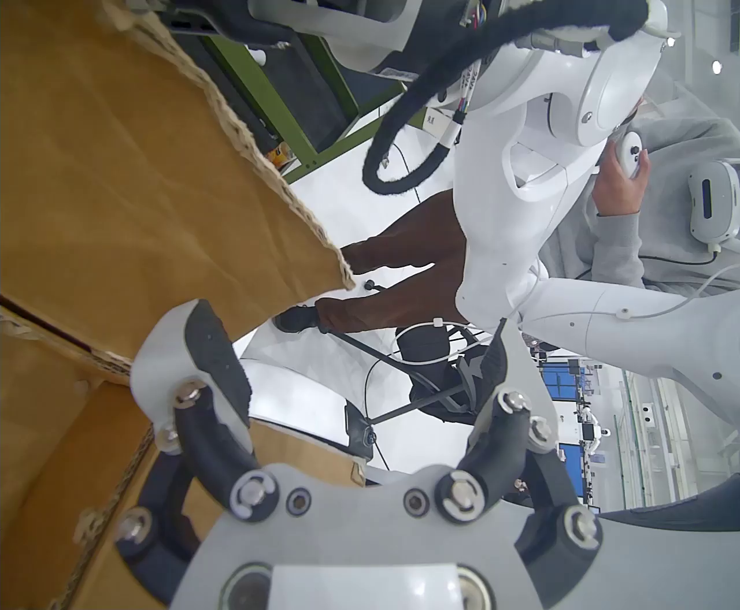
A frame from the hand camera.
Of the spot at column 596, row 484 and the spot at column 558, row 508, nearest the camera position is the spot at column 558, row 508.
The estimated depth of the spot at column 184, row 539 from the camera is 0.066m.
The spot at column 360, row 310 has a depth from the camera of 0.989m.
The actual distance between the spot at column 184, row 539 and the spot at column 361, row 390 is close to 1.414m.
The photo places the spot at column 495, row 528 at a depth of 0.054m.
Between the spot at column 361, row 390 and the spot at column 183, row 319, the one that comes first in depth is the spot at column 183, row 319.
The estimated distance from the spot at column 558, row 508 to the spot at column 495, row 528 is 0.027m.
